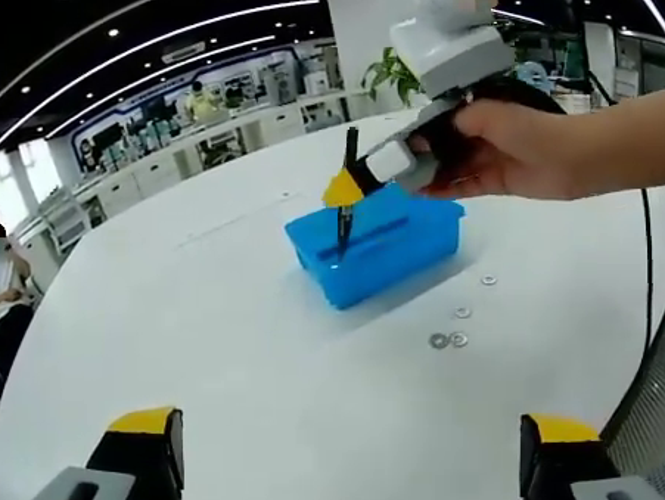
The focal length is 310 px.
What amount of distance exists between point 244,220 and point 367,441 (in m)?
0.436

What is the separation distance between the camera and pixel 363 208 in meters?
0.379

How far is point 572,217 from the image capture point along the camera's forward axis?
33.1 cm

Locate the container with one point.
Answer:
(375, 245)

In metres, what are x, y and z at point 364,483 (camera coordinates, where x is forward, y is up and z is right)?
(0.154, -0.145, 0.018)

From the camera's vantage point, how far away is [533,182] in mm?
164

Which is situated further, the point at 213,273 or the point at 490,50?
the point at 213,273

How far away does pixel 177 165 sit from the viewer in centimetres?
225.4

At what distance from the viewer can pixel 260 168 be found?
809 mm

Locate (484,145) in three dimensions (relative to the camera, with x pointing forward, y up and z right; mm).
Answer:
(180, 70, 99)

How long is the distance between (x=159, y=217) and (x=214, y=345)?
1.815 ft

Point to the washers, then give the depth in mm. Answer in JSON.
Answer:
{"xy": [443, 339], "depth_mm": 236}

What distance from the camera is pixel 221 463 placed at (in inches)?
7.08

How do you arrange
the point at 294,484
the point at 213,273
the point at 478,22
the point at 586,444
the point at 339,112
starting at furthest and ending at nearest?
the point at 339,112 → the point at 213,273 → the point at 294,484 → the point at 478,22 → the point at 586,444

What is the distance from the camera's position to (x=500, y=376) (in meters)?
0.192

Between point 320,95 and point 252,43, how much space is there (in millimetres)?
2672

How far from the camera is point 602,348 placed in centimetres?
17.4

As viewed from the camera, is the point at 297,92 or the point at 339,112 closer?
the point at 297,92

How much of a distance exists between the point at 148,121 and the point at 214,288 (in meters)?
5.196

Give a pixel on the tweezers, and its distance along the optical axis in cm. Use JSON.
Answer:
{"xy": [344, 230], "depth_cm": 26.7}
